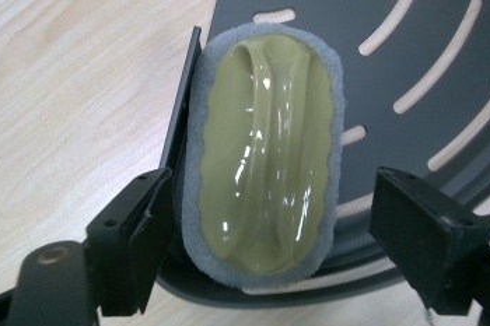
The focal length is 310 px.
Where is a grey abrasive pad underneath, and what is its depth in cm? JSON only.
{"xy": [234, 277], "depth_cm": 15.2}
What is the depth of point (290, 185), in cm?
13.7
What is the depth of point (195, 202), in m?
0.152
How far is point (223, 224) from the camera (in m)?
0.141
